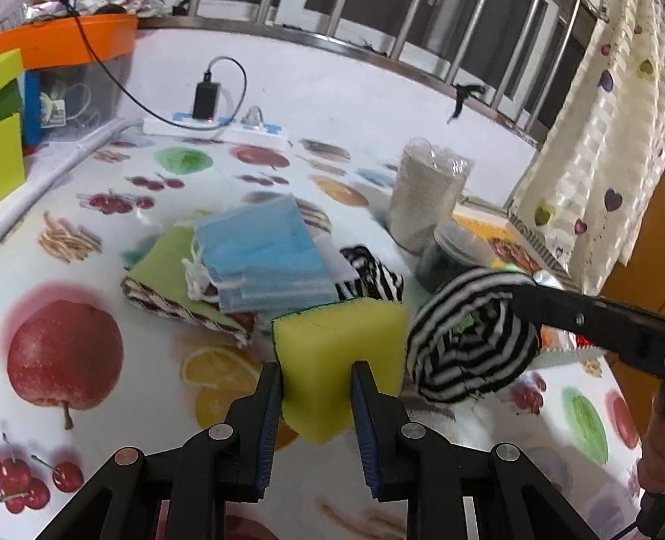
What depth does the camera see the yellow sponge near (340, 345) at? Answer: Roughly 0.107 m.
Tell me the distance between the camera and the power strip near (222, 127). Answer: Roughly 0.469 m.
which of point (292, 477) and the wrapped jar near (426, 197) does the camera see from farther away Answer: The wrapped jar near (426, 197).
